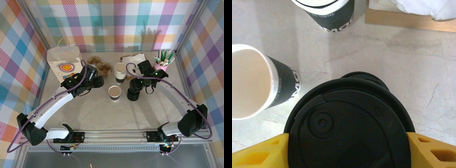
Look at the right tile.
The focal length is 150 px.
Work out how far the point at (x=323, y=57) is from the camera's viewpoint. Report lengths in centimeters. About 28.0cm from the camera.
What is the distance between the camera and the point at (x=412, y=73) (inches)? 10.2in from the camera.
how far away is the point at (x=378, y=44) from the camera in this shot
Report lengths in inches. Somewhere near 10.6in.
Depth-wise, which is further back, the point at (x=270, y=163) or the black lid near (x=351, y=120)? Looks like the black lid near (x=351, y=120).
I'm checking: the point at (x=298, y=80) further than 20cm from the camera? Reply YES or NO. YES
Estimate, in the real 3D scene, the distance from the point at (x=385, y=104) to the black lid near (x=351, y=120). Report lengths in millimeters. Looks like 21mm.
